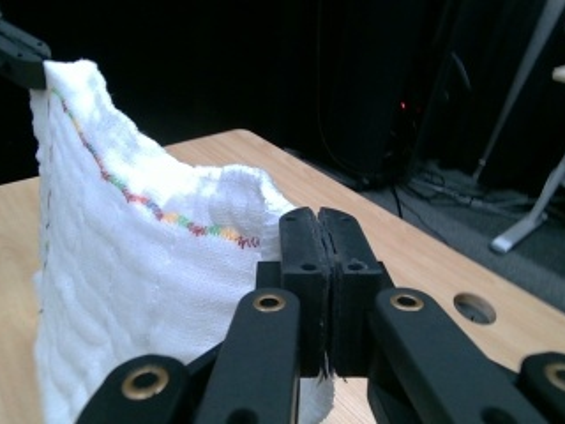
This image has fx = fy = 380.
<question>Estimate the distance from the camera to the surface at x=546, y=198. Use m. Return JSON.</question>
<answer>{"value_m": 1.8}</answer>
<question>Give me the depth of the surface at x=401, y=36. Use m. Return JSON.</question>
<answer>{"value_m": 1.5}</answer>
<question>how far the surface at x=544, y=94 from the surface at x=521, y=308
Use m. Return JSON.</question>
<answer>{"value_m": 1.8}</answer>
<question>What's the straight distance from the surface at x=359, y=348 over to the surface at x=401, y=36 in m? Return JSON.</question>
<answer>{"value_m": 1.7}</answer>
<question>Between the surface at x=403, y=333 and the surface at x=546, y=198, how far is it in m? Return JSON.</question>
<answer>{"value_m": 2.1}</answer>
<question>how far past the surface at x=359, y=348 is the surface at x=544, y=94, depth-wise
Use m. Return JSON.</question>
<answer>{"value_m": 1.8}</answer>
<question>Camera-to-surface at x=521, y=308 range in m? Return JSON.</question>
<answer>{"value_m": 0.5}</answer>
